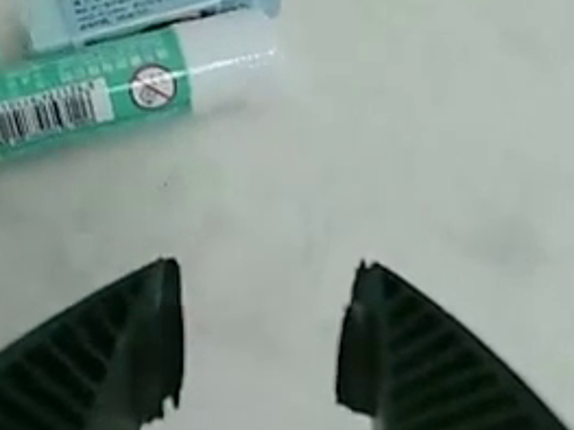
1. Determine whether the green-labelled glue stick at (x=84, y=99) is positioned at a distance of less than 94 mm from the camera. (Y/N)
N
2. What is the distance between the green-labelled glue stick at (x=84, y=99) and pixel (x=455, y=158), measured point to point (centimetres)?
9.2 cm
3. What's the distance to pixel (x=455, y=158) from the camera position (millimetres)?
243 mm
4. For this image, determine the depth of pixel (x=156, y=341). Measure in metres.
0.126 m
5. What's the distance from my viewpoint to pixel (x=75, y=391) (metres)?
0.109 m
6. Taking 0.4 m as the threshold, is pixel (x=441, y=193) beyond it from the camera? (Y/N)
N
